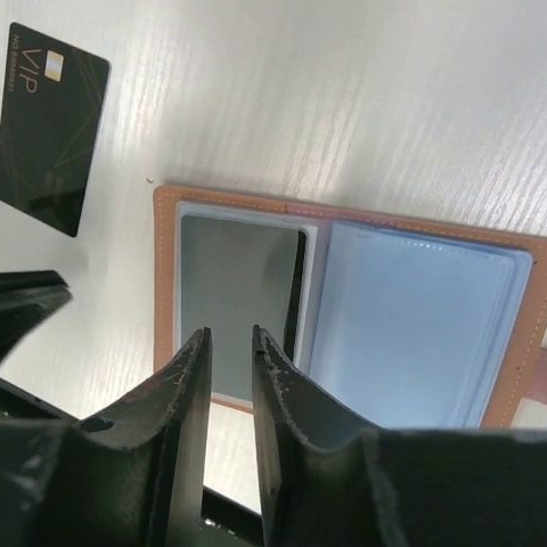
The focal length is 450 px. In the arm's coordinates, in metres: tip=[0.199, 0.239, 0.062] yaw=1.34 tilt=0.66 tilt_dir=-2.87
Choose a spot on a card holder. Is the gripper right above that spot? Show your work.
Card holder: at (537, 259)
Spot straight below the gripper: (267, 297)
Error right in the picture: about 0.095 m
Error up in the picture: about 0.025 m
Picture right, in the arm's axes = (cos(yaw), sin(yaw)) = (cos(1.34), sin(1.34)) = (0.229, 0.973)
Picture up, in the arm's axes = (-sin(yaw), cos(yaw)) = (-0.973, 0.229)
Move = error right * picture right + error up * picture up = 0.095 * (0.229, 0.973) + 0.025 * (-0.973, 0.229) = (-0.003, 0.098) m
Target = tip + move = (0.199, 0.239) + (-0.003, 0.098) = (0.196, 0.337) m
Length of the move = sqrt((-0.003)^2 + 0.098^2) = 0.098 m
Lined up (within 0.02 m)? 0.098 >= 0.02, so no
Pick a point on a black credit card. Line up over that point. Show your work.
Black credit card: at (54, 91)
Spot straight below the gripper: (267, 297)
Error right in the picture: about -0.103 m
Error up in the picture: about 0.082 m
Picture right, in the arm's axes = (cos(yaw), sin(yaw)) = (cos(1.34), sin(1.34)) = (0.229, 0.973)
Picture up, in the arm's axes = (-sin(yaw), cos(yaw)) = (-0.973, 0.229)
Move = error right * picture right + error up * picture up = -0.103 * (0.229, 0.973) + 0.082 * (-0.973, 0.229) = (-0.103, -0.081) m
Target = tip + move = (0.199, 0.239) + (-0.103, -0.081) = (0.096, 0.158) m
Length of the move = sqrt((-0.103)^2 + (-0.081)^2) = 0.131 m
Already lined up (within 0.02 m)? 0.131 >= 0.02, so no
